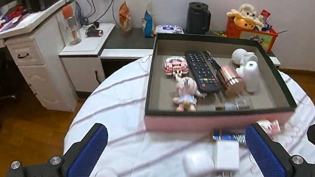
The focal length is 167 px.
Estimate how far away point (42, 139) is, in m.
0.86
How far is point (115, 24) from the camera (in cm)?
116.6
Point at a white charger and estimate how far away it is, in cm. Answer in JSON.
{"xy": [226, 155], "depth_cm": 22.8}
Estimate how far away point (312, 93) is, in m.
1.34
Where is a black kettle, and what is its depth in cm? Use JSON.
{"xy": [197, 17], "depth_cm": 99.9}
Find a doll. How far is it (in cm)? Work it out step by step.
Location: (185, 93)
Edges: (177, 93), (204, 96)
Apparent size = sqrt((204 - 177)**2 + (96 - 93)**2) = 27 px
Actual size ~ 5.2 cm
Distance from the camera = focal length * actual size / apparent size = 167 * 5.2 / 27 = 32.2 cm
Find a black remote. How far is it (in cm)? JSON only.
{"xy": [202, 71], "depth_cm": 35.1}
